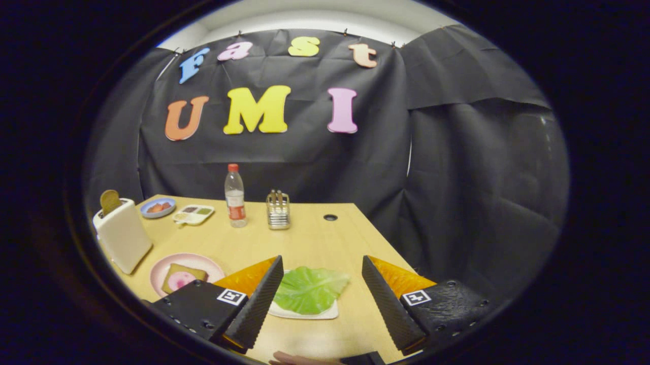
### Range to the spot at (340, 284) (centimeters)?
27.4 cm

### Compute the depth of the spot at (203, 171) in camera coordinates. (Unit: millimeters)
703 mm

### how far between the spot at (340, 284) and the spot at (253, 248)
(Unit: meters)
0.259 m

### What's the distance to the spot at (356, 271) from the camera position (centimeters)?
32.6 cm

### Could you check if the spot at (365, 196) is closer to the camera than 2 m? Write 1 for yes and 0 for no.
1

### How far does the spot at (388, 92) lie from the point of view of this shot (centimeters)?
79.7 cm

